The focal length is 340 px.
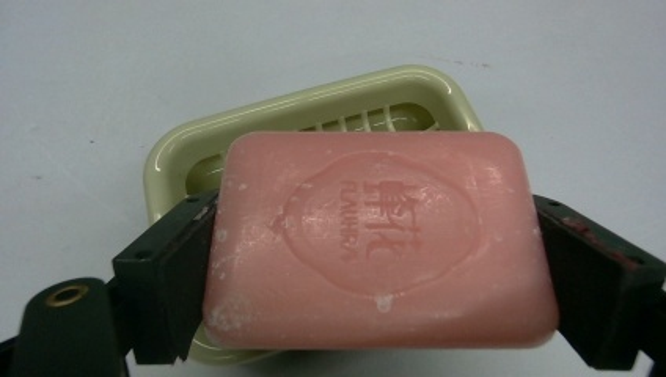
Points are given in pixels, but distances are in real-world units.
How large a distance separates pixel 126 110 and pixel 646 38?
274 millimetres

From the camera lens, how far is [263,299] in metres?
0.068

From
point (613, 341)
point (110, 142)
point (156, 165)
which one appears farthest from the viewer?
point (110, 142)

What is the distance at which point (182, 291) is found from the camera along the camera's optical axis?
68 millimetres

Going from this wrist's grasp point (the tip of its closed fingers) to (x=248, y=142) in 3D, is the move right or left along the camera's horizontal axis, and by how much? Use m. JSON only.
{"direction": "left", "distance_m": 0.030}

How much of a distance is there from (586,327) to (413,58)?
0.145m

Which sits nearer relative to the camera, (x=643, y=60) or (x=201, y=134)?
(x=201, y=134)

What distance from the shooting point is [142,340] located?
0.214 feet

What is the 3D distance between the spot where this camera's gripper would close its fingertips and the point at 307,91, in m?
0.051

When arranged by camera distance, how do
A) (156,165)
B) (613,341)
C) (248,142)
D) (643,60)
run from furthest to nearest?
1. (643,60)
2. (156,165)
3. (248,142)
4. (613,341)

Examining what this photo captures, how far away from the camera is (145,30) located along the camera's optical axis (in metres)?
0.181

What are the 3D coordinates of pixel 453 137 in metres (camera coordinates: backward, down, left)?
(-0.083, -0.013, -0.029)

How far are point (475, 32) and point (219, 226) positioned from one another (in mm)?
176

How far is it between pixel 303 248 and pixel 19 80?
190 millimetres

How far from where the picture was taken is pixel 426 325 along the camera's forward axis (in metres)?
0.066

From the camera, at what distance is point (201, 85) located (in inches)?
6.65

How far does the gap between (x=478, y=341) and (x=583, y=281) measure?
24 millimetres

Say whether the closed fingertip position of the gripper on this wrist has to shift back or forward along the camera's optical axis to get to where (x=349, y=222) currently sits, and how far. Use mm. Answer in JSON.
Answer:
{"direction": "back", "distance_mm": 40}

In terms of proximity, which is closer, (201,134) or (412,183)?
(412,183)

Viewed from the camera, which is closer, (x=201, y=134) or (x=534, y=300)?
(x=534, y=300)

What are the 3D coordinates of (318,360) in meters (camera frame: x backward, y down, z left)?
(-0.125, 0.063, 0.006)

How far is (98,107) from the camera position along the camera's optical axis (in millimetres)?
164

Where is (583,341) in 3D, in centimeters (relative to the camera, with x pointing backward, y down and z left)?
(-6.8, 3.1, -5.0)

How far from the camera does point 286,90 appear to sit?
16.8 cm

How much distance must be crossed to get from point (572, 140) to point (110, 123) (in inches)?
8.63

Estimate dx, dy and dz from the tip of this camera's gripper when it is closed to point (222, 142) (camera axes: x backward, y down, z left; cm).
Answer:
(-1.5, -2.5, 5.2)

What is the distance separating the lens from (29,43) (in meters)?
0.177
